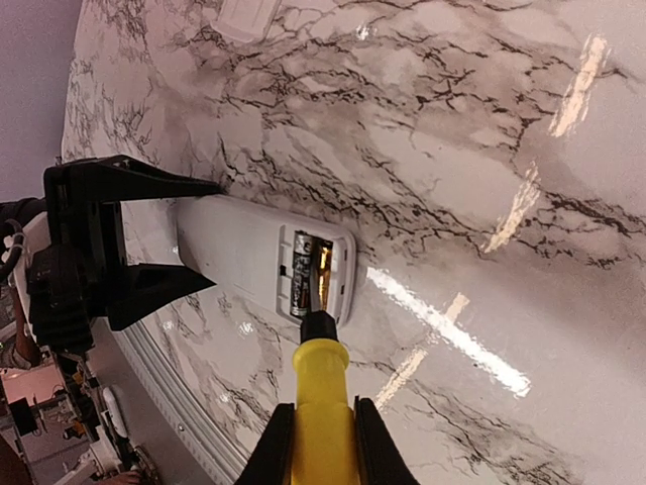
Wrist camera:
Measure the straight-line distance from the point at x=313, y=115 to the point at x=333, y=66.
Options: 2.6cm | 1.5cm | 0.5cm | 0.9cm

2.6cm

Which is at less depth: the point at x=436, y=470 or the point at x=538, y=396?
Options: the point at x=436, y=470 | the point at x=538, y=396

the point at x=538, y=396

The point at x=333, y=66 — depth?
Options: 29.7cm | 14.6cm

14.6cm

How much more remote from the camera is the point at x=313, y=115 than the point at x=315, y=386?
Options: 2.8cm | 1.8cm | 4.3cm | 6.7cm

6.7cm

How much farther from the camera is the point at x=291, y=392 than the point at x=359, y=112?
Options: 20.3cm | 11.7cm | 6.7cm

6.7cm

If you stretched a string from the point at x=291, y=392 straight to the point at x=538, y=396, how long would it be?
Options: 8.2cm | 14.9cm

14.9cm

